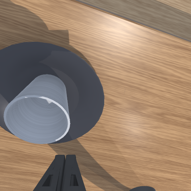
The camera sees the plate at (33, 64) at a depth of 258 millimeters.
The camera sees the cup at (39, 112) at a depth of 278 millimeters.
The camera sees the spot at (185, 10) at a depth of 842 millimeters.
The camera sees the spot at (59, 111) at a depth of 274 millimeters.
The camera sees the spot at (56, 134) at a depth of 244 millimeters.
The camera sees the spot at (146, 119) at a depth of 344 millimeters.
